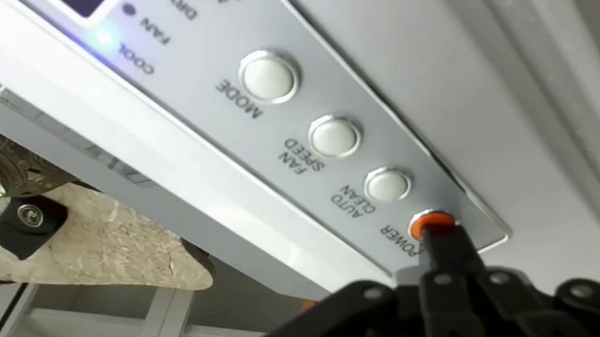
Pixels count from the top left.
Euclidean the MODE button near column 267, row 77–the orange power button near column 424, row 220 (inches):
2.9
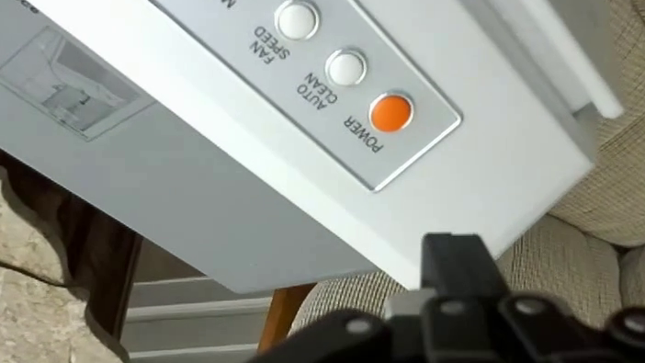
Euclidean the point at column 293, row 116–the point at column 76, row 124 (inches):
4.1
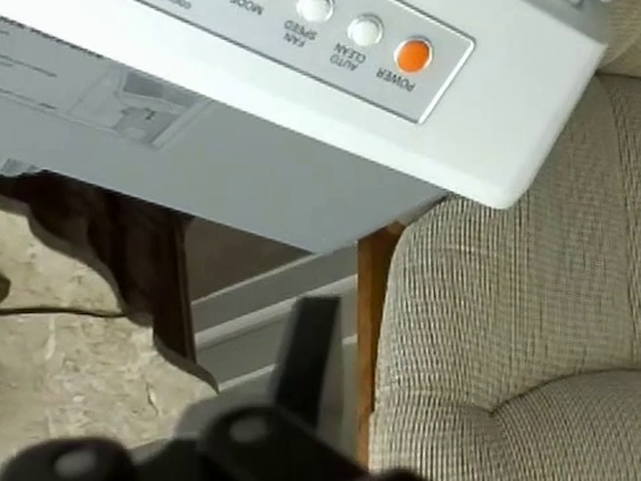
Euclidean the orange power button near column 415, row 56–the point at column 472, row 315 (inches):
17.4
